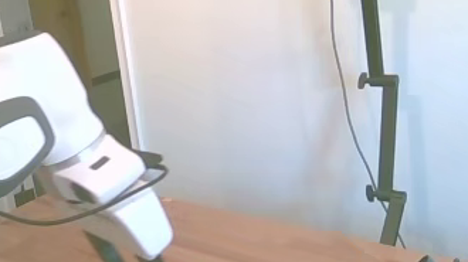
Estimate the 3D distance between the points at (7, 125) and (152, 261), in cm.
24.3
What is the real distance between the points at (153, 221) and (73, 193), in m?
0.090
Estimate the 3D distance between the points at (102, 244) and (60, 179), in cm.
16.6
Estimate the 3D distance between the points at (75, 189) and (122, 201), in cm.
5.1
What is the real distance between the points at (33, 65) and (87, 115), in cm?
8.7
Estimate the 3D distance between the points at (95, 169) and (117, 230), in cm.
7.5
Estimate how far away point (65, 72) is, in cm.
57.9
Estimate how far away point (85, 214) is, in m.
0.654
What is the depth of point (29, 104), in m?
0.539
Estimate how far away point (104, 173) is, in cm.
57.4
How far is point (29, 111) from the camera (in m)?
0.533
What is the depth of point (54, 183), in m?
0.598
